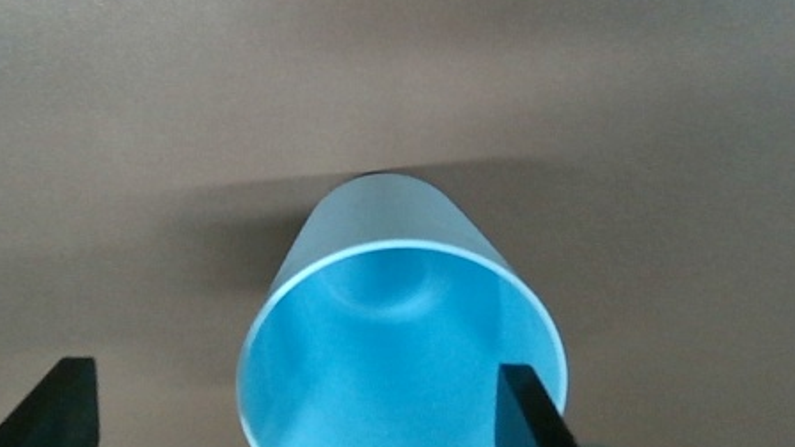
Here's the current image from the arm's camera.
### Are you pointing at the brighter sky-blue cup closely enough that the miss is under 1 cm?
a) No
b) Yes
a)

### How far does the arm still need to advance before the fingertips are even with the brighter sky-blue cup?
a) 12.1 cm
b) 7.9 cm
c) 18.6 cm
b)

